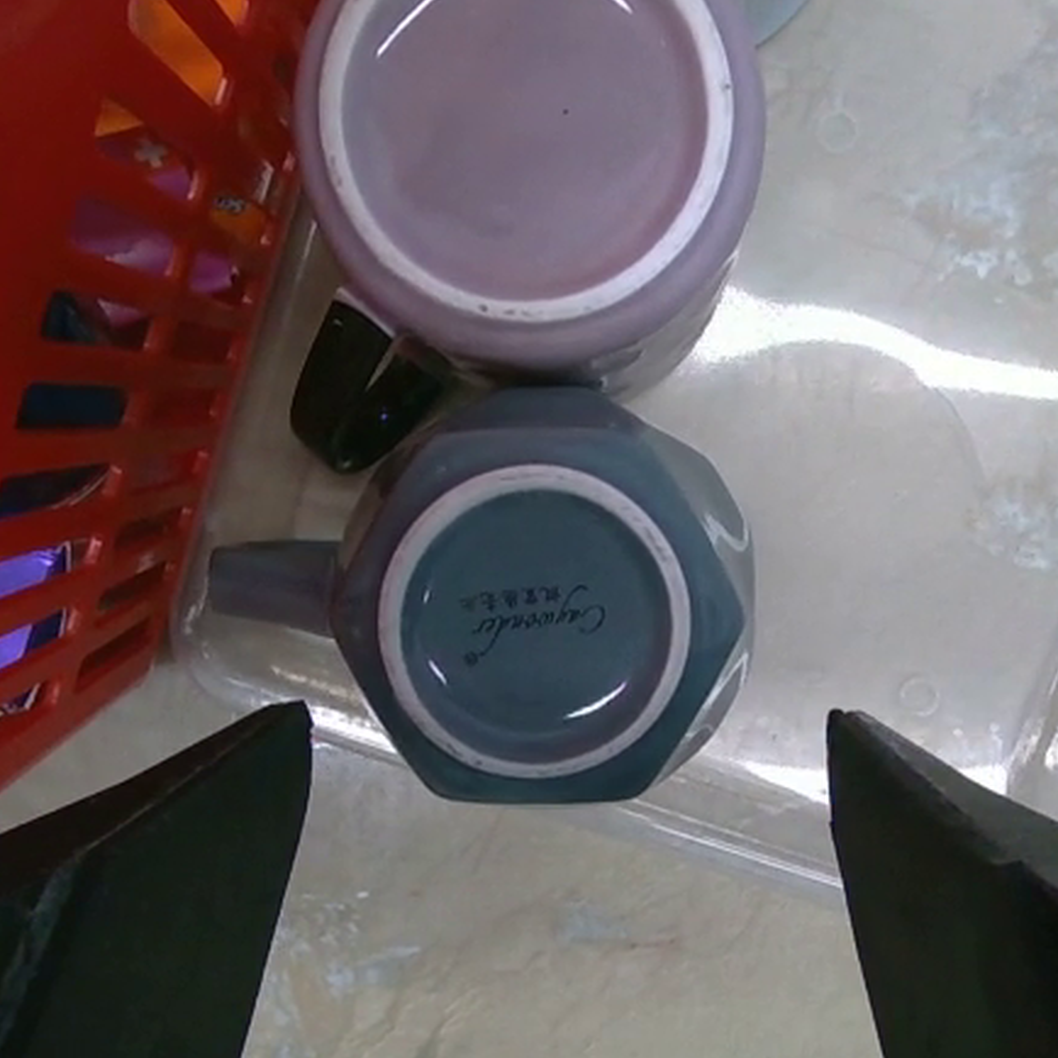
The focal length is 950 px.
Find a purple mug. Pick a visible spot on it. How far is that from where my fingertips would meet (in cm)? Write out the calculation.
Where the fingertips would meet: pixel (565, 735), depth ≈ 14.8 cm
Purple mug: pixel (535, 157), depth ≈ 16.2 cm
Ahead = object depth - fingertip depth = 16.2 - 14.8 = 1.4 cm
Right of the fingertips ≈ -0.6 cm
Down from the fingertips ≈ -9.6 cm
Straight-line distance = √(ahead² + right² + down²) = √(1.4² + (-0.6)² + (-9.6)²) = 9.7 cm
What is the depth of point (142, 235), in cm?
16.7
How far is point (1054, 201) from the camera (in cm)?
24.5
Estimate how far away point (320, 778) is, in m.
0.260
